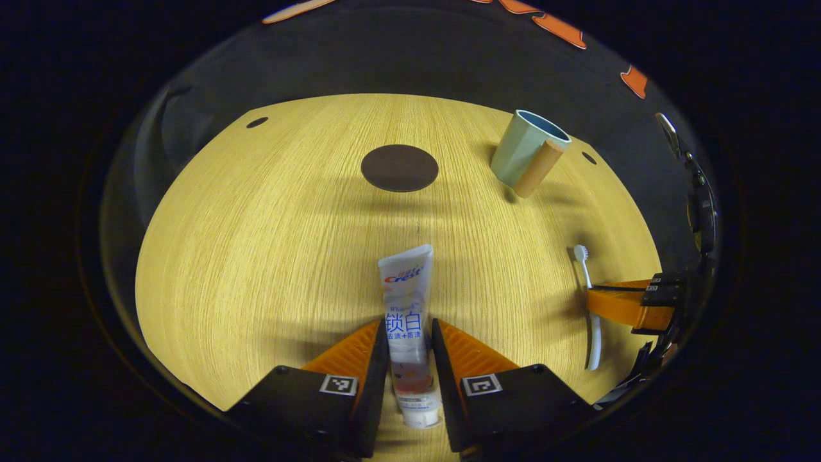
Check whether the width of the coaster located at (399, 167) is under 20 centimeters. Yes.
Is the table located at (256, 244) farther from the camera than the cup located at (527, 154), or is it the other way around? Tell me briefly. Probably the cup.
